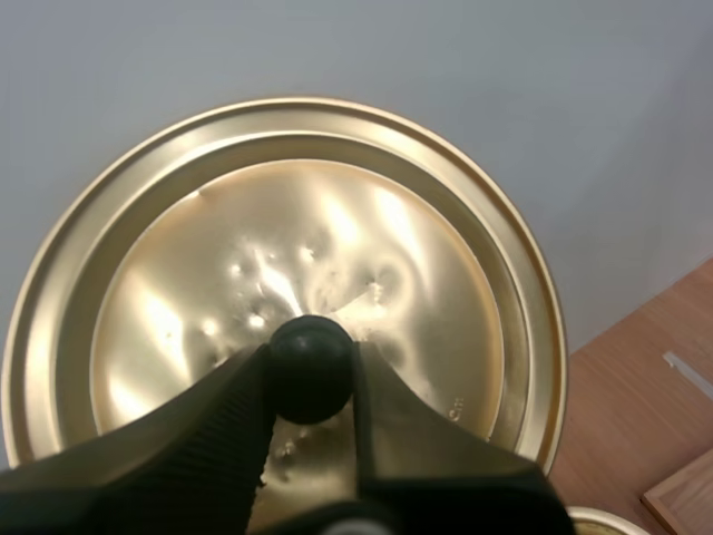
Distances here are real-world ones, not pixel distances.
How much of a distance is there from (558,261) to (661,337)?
0.769 ft

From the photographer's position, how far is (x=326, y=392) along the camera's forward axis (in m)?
0.121

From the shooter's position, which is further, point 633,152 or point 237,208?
point 633,152

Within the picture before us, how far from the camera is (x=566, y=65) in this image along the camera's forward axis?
0.745 feet

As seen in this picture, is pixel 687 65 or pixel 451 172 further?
pixel 687 65

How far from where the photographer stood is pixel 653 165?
1.063ft

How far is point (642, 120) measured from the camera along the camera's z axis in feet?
0.930

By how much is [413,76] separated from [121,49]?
11.6 centimetres

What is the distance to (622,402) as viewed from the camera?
18.13 inches

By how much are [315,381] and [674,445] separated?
1.523 feet

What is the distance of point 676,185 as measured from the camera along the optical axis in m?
0.360

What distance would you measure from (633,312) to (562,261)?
228mm

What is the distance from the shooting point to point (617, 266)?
1.352 feet

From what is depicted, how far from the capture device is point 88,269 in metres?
0.136

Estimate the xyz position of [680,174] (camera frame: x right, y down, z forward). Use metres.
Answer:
(0.259, -0.075, 0.352)

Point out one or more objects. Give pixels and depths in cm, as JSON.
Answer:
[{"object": "lid", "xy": [423, 290], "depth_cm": 14.9}]

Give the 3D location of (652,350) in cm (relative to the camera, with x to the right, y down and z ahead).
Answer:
(32.1, 9.4, 47.9)

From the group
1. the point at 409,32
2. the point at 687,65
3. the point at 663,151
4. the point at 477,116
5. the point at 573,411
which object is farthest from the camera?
the point at 573,411
